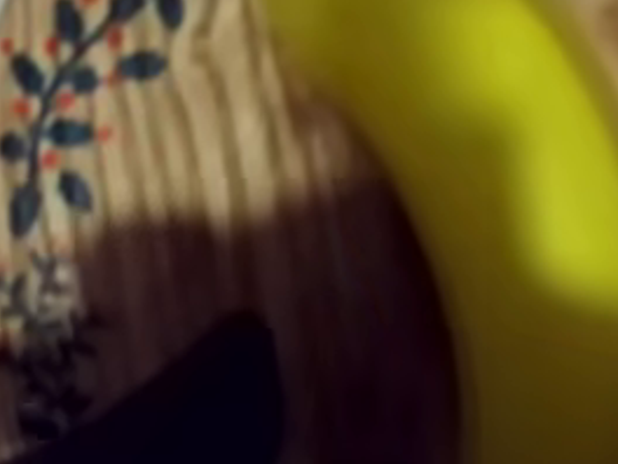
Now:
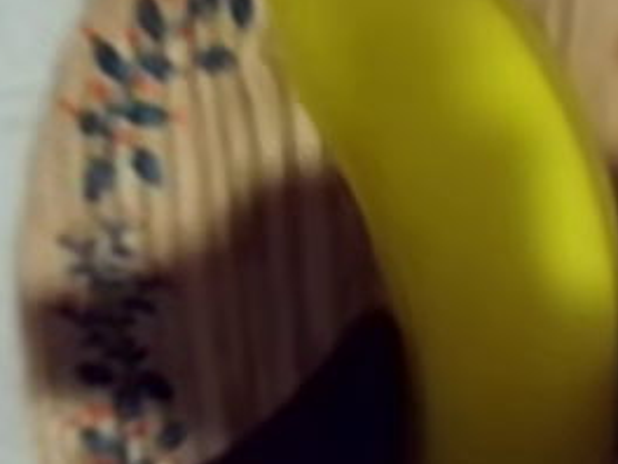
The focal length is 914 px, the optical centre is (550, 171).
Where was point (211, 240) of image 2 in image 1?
[151, 268]
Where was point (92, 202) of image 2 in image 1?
[19, 236]
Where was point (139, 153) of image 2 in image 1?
[65, 177]
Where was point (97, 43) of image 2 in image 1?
[13, 57]
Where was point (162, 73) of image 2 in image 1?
[85, 85]
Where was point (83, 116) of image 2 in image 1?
[2, 139]
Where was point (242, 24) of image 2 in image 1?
[171, 22]
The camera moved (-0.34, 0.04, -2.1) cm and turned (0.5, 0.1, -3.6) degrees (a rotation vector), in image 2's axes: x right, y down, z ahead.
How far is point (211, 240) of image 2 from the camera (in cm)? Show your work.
Match in image 1: (151, 268)
Lens distortion: too large to triangulate
Depth by eye ≈ 15.5 cm
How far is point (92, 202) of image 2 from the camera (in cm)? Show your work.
Match in image 1: (19, 236)
Lens distortion: too large to triangulate
Depth by eye ≈ 14.8 cm
